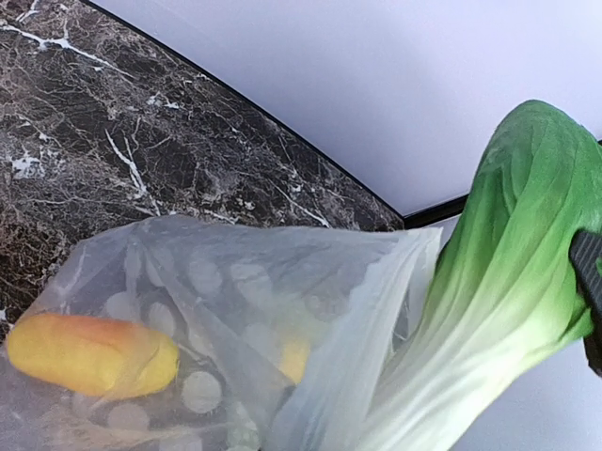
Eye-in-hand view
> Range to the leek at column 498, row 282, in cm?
11cm.
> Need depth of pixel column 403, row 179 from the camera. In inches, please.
27in.
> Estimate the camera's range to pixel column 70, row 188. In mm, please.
241mm.
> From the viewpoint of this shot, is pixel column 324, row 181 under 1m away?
Yes.
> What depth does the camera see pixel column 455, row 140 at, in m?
0.56m.
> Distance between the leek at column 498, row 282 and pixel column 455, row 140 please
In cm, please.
54cm.
